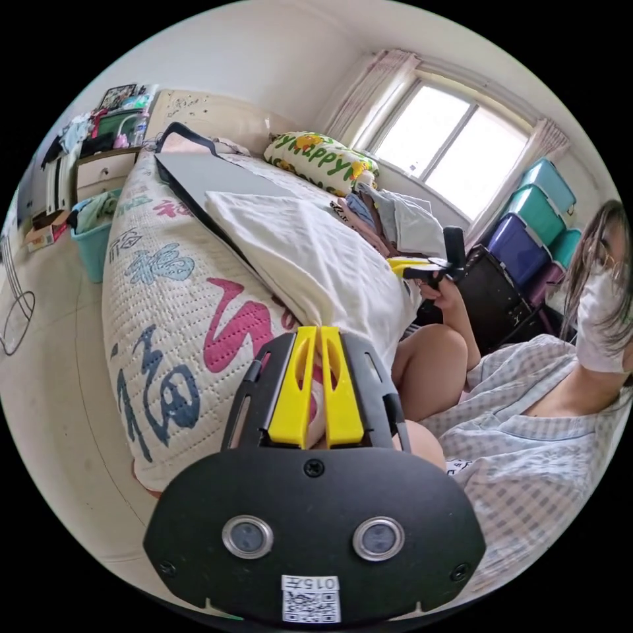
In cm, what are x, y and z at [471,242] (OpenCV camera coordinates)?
(126.9, -68.3, 114.6)

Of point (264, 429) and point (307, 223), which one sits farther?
point (307, 223)

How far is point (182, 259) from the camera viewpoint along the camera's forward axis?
19.4 cm

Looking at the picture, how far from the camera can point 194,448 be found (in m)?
0.100

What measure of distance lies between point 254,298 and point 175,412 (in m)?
0.143

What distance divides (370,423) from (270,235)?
27.1 cm

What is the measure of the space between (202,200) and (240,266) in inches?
9.88

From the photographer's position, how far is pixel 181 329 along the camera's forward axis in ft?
0.455

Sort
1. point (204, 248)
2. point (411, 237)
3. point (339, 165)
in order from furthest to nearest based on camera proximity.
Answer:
point (339, 165) → point (411, 237) → point (204, 248)

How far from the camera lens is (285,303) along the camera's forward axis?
0.219 m

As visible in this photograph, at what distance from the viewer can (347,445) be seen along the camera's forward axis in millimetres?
60

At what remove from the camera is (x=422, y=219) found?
0.615 meters

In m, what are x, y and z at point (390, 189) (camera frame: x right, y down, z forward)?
(0.737, -1.409, 1.557)

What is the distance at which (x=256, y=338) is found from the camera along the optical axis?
0.542ft

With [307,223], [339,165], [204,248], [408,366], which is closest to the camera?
[204,248]

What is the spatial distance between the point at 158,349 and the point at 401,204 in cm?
86.8

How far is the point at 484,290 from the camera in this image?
928 mm

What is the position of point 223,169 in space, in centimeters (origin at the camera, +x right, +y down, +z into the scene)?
(-43.6, -69.3, 58.7)

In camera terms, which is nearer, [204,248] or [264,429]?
[264,429]

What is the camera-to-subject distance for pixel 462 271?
0.326 m

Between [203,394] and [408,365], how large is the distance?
20.70 inches

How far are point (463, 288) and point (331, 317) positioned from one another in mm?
1277

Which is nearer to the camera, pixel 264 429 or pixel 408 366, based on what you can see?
pixel 264 429
